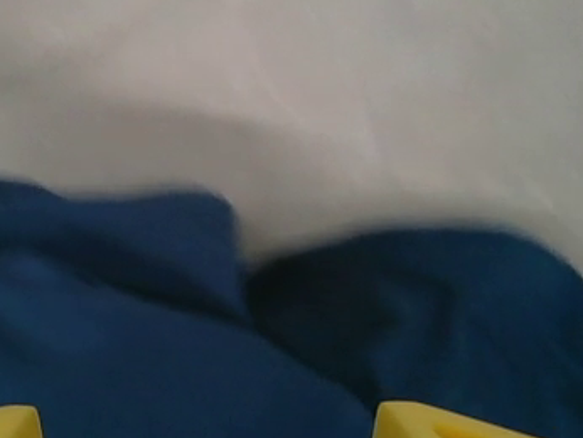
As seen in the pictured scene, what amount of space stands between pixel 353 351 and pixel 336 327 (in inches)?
0.43

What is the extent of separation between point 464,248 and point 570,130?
0.066 m

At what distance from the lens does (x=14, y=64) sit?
0.352 meters

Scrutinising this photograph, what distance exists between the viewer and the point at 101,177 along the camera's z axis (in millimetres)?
318

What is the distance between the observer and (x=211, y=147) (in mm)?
307

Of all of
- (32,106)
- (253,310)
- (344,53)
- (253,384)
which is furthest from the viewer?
(32,106)

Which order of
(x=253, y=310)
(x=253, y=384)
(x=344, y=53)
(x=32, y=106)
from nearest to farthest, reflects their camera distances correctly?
(x=253, y=384) < (x=253, y=310) < (x=344, y=53) < (x=32, y=106)

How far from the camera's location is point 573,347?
0.237 metres

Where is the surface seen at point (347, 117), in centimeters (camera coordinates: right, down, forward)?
(2.4, -4.5, 29.3)

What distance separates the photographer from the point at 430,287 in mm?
250

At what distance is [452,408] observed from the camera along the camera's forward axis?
23.9 centimetres

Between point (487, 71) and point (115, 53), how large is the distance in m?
0.181

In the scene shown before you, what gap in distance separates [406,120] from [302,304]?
89 mm

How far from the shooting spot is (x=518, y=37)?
28.1 cm

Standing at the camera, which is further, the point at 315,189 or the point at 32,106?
the point at 32,106

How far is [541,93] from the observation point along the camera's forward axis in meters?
0.274

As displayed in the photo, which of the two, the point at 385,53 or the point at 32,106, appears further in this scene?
the point at 32,106

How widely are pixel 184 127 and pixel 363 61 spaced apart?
88 mm

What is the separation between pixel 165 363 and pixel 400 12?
0.185 m

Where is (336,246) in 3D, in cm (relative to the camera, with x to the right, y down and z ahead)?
(1.7, 1.1, 26.8)

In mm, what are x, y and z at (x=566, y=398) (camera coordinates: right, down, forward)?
(90, 59, 236)

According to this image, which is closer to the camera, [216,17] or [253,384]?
[253,384]

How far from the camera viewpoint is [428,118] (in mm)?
283
